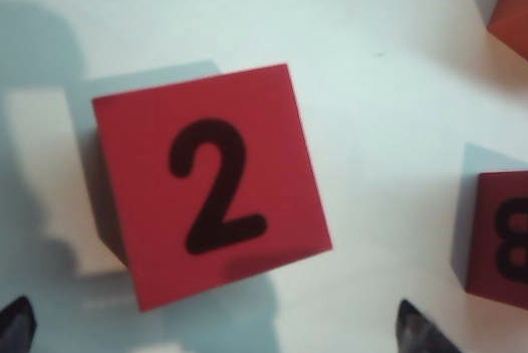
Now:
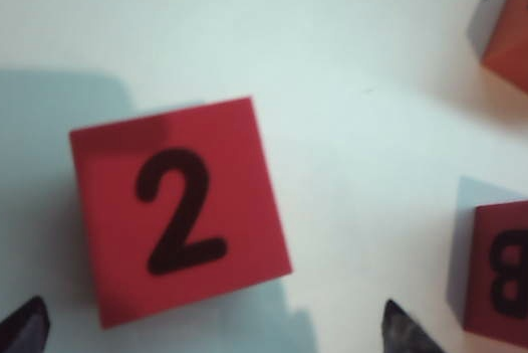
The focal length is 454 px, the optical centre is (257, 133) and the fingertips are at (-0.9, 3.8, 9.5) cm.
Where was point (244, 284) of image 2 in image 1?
[285, 261]
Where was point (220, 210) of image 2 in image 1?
[259, 185]
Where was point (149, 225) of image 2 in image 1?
[184, 202]
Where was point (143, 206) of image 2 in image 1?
[177, 182]
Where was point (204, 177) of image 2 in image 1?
[240, 150]
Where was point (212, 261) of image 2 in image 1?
[252, 239]
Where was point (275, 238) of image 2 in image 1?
[315, 214]
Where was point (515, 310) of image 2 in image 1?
[522, 276]
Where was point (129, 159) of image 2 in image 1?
[160, 130]
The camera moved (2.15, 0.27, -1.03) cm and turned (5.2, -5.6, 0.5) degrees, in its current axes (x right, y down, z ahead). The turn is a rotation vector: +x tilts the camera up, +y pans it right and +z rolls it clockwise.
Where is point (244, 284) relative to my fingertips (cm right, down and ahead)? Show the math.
Match in image 1: (285, 261)
Lens distortion: small
With the camera's turn undone = (285, 261) rotated by (-5.2, 5.6, -0.5) degrees = (333, 308)
Parallax in x = 333 − 244 = 89 px
Pixels from centre = 333 − 257 = 76 px
Depth = (focal length × move right − pixels from centre × move ahead) ÷ parallax = (454 × 2.15 − 76 × (-1.03)) ÷ 89 = (976.1 − (-78.28)) ÷ 89 = 1054.38 ÷ 89 = 11.8 cm
Right of the camera = (x − centre x) × depth ÷ focal length = (244 − 257) × 11.8 ÷ 454 = -0.3 cm
Down from the camera = (y − centre y) × depth ÷ focal length = (284 − 133) × 11.8 ÷ 454 = 3.9 cm
From the fingertips = (right, down, depth) − fingertips = (-0.3, 3.9, 11.8) − (-0.9, 3.8, 9.5) = (0.6, 0.1, 2.3) cm
Is that point where the fingertips would close? no
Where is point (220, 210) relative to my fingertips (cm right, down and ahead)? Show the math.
Match in image 1: (259, 185)
Lens distortion: small
With the camera's turn undone = (259, 185) rotated by (-5.2, 5.6, -0.5) degrees = (305, 228)
Parallax in x = 305 − 220 = 85 px
Pixels from centre = 305 − 257 = 48 px
Depth = (focal length × move right − pixels from centre × move ahead) ÷ parallax = (454 × 2.15 − 48 × (-1.03)) ÷ 85 = (976.1 − (-49.44)) ÷ 85 = 1025.54 ÷ 85 = 12.1 cm
Right of the camera = (x − centre x) × depth ÷ focal length = (220 − 257) × 12.1 ÷ 454 = -1.0 cm
Down from the camera = (y − centre y) × depth ÷ focal length = (210 − 133) × 12.1 ÷ 454 = 2.1 cm
From the fingertips = (right, down, depth) − fingertips = (-1.0, 2.1, 12.1) − (-0.9, 3.8, 9.5) = (-0.1, -1.7, 2.6) cm
Is that point where the fingertips would close? no
